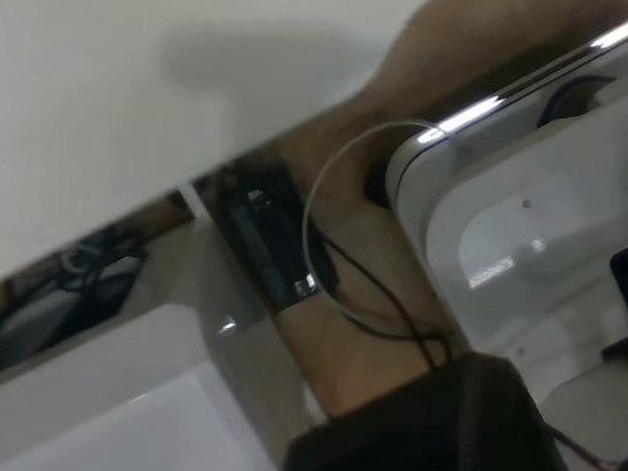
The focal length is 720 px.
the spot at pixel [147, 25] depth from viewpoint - 14 inches
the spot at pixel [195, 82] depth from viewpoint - 15 inches
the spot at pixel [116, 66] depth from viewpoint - 14 inches
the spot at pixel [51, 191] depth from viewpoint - 15 inches
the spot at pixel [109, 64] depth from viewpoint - 14 inches
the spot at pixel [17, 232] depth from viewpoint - 15 inches
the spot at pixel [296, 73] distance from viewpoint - 15 inches
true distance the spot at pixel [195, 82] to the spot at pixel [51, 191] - 4 inches
